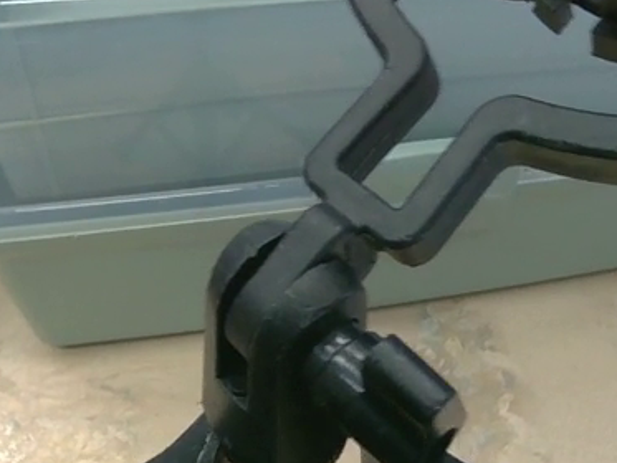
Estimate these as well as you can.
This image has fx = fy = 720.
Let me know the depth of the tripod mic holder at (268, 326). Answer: ~8.2 centimeters.
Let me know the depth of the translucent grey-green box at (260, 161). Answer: ~32.1 centimeters.
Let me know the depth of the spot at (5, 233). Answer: ~31.1 centimeters.
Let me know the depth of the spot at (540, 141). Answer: ~8.0 centimeters.
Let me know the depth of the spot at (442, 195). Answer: ~8.3 centimeters.
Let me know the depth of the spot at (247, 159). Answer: ~31.9 centimeters.
